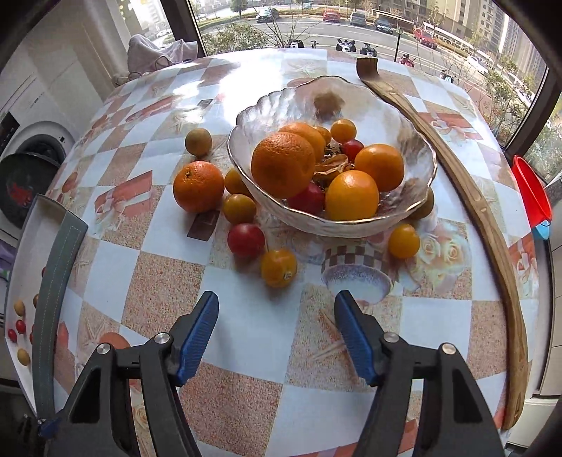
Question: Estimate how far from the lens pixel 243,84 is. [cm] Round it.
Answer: 23 cm

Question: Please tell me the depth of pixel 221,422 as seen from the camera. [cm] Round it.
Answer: 10 cm

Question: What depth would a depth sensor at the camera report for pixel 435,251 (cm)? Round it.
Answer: 13 cm

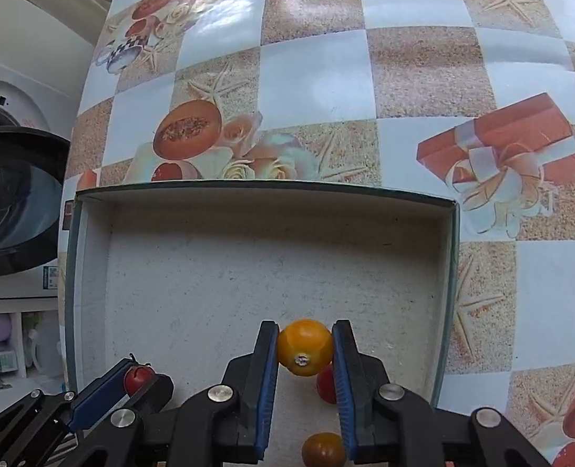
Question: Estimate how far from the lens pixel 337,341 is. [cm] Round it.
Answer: 10 cm

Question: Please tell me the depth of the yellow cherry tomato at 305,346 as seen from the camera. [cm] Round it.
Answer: 10 cm

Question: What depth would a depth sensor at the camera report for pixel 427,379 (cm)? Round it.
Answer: 12 cm

